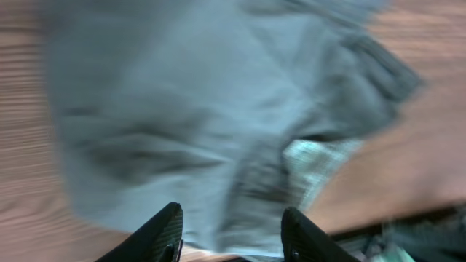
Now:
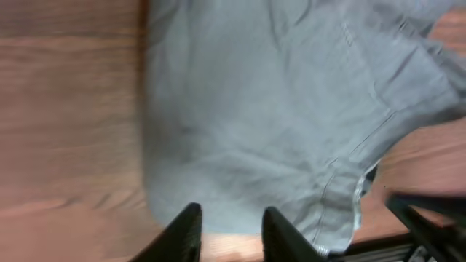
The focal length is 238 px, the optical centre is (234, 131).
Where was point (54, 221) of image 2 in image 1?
out of view
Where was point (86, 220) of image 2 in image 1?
[28, 225]
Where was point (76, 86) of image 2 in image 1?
out of view
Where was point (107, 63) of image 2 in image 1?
[28, 60]
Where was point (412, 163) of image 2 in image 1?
[363, 156]
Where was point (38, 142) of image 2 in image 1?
out of view
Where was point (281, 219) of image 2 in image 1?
on the gripper
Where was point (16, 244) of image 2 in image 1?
out of view
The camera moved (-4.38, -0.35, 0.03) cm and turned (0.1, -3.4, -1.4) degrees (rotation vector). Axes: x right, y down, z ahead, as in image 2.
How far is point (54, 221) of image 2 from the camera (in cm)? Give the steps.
Match in image 1: out of view, so can't triangulate
Estimated depth ≈ 26.8 cm
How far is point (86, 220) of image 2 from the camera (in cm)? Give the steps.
Match in image 1: (28, 225)
Lens distortion: small
Without the rotation = (28, 225) rotated by (-0.1, 3.4, 1.4) degrees = (49, 216)
Shift in x = 49 - 86 = -37 px
Pixels from centre = 49 - 234 = -185 px
Depth = (focal length · move right - pixels from centre · move ahead) / shift = (238 · (-4.38) - (-185) · 0.03) / (-37) = (-1042.44 - (-5.55)) / (-37) = -1036.89 / (-37) = 28.0 cm
